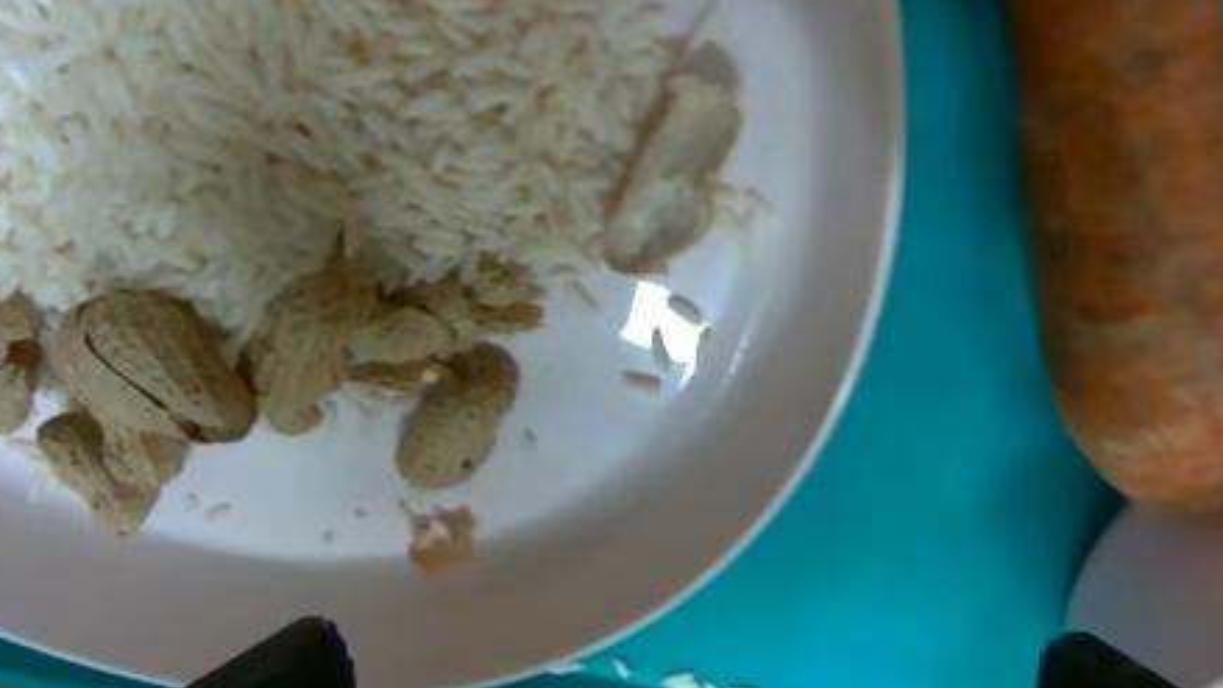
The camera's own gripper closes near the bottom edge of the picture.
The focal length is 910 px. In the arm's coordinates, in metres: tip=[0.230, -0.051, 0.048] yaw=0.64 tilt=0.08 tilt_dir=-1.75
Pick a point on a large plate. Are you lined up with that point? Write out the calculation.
Large plate: pixel (622, 502)
Where the gripper would land: (709, 420)
Gap right in the image ≈ -0.014 m
Gap up in the image ≈ -0.017 m
Image right, in the arm's axes = (cos(yaw), sin(yaw)) = (cos(0.64), sin(0.64)) = (0.802, 0.597)
Image up, in the arm's axes = (-sin(yaw), cos(yaw)) = (-0.597, 0.802)
Move = gap right * image right + gap up * image up = -0.014 * (0.802, 0.597) + (-0.017) * (-0.597, 0.802) = (-0.001, -0.022) m
New position = tip + move = (0.230, -0.051) + (-0.001, -0.022) = (0.229, -0.073) m
Length of the move = sqrt((-0.001)^2 + (-0.022)^2) = 0.022 m
Lined up (within 0.02 m)? 0.022 >= 0.02, so no
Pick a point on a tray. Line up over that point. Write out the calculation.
Tray: pixel (881, 614)
Where the gripper would land: (709, 420)
Gap right in the image ≈ 0.033 m
Gap up in the image ≈ -0.047 m
Image right, in the arm's axes = (cos(yaw), sin(yaw)) = (cos(0.64), sin(0.64)) = (0.802, 0.597)
Image up, in the arm's axes = (-sin(yaw), cos(yaw)) = (-0.597, 0.802)
Move = gap right * image right + gap up * image up = 0.033 * (0.802, 0.597) + (-0.047) * (-0.597, 0.802) = (0.055, -0.018) m
New position = tip + move = (0.230, -0.051) + (0.055, -0.018) = (0.285, -0.069) m
Length of the move = sqrt(0.055^2 + (-0.018)^2) = 0.058 m
Lined up before moving (within 0.02 m)? 0.058 >= 0.02, so no
